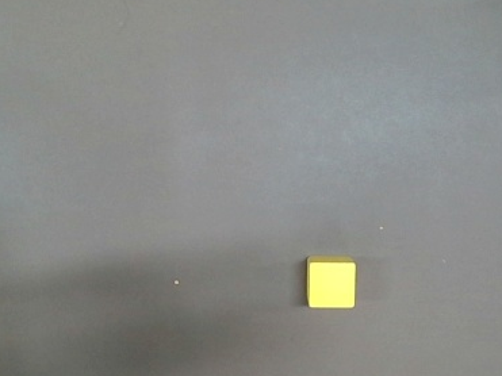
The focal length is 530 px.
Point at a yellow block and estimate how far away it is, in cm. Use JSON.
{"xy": [330, 282], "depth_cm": 57.1}
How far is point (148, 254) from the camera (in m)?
0.608
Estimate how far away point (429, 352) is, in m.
0.616
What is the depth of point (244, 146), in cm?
59.3
